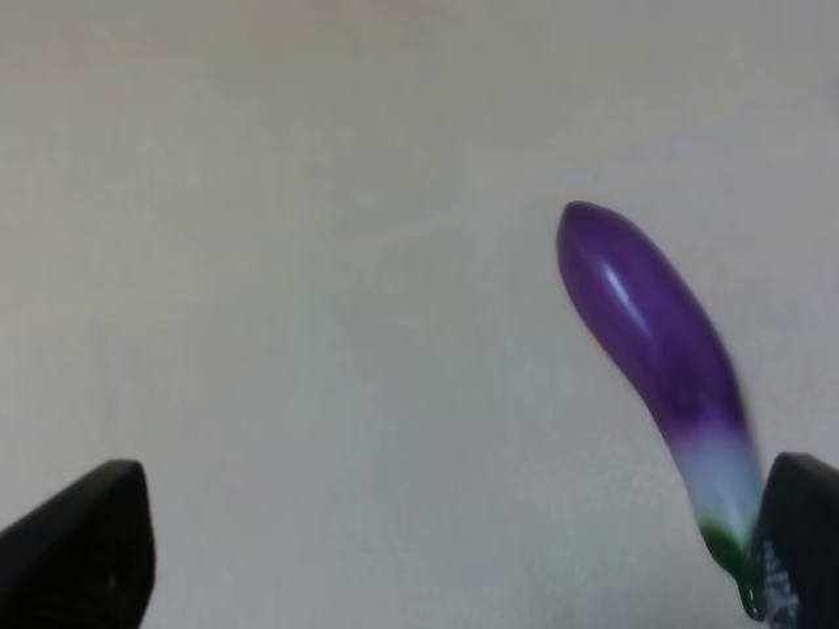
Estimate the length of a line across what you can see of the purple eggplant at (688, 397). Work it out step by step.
True size ≈ 4.0 cm
Opposite edges: (653, 417), (734, 373)
Apparent size = √((734 - 653)² + (417 - 373)²) = 92 px
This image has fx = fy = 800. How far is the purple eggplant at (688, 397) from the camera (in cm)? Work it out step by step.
Distance = focal length × true size / apparent size = 800 × 4.0 / 92 = 34.8 cm
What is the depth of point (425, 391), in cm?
39.3
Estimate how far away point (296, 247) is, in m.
0.41
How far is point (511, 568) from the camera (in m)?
0.37
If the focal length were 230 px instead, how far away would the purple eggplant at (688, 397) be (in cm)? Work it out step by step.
Distance = focal length × true size / apparent size = 230 × 4.0 / 92 = 10.0 cm
